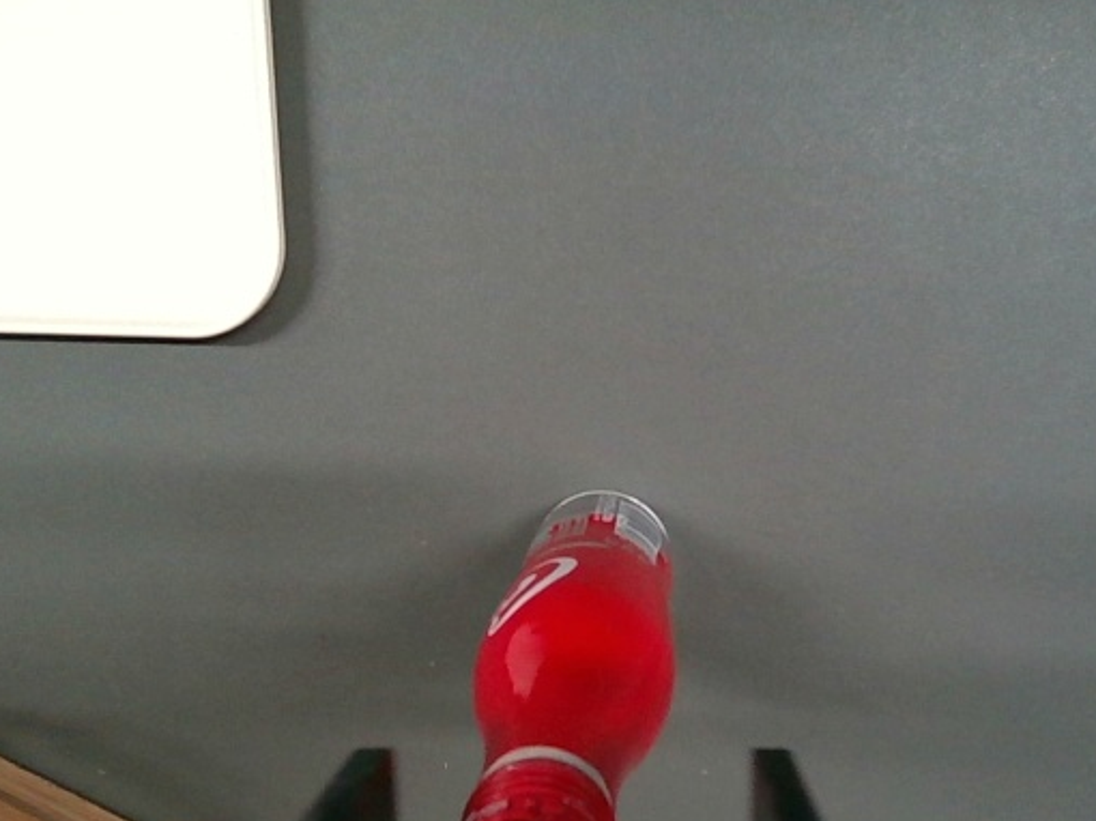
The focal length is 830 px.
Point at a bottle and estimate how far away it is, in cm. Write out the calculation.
Position in the image: (577, 652)
Edge pixels: (476, 688), (649, 746)
Apparent span = sqrt((649 - 476)^2 + (746 - 688)^2) = 182 px
Physical span: about 4.3 cm
Distance from the camera = focal length * physical span / apparent span = 830 * 4.3 / 182 = 19.6 cm
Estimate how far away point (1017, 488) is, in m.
0.31
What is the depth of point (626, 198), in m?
0.29
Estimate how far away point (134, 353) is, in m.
0.30
